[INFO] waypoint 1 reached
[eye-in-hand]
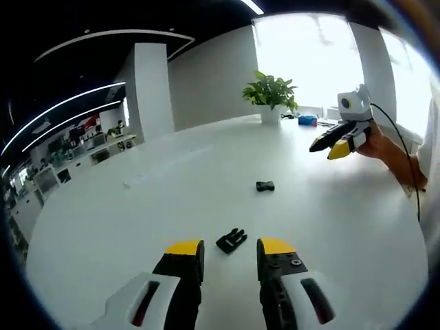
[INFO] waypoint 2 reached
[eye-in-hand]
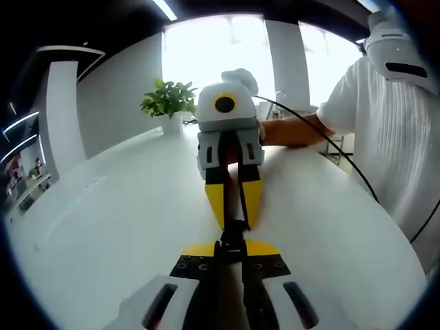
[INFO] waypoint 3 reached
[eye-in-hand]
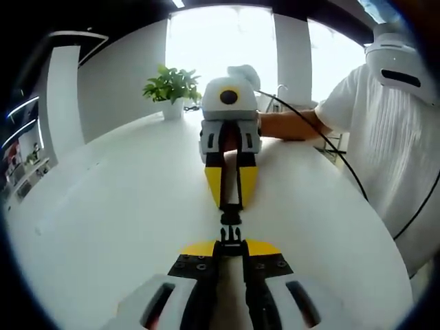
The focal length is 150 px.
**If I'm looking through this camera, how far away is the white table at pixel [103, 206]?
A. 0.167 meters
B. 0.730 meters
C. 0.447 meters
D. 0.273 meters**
A. 0.167 meters

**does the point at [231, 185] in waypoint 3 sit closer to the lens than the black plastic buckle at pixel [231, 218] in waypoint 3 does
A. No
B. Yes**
A. No

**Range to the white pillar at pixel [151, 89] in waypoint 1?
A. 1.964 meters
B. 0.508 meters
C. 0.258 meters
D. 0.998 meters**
A. 1.964 meters

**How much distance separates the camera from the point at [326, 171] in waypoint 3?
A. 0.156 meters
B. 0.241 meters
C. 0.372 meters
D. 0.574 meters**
B. 0.241 meters

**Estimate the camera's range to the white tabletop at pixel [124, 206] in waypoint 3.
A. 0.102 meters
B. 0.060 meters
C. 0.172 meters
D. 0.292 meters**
C. 0.172 meters

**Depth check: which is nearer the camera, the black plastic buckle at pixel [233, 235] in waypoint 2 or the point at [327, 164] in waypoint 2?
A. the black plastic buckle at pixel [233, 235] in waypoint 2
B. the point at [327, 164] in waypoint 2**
A. the black plastic buckle at pixel [233, 235] in waypoint 2

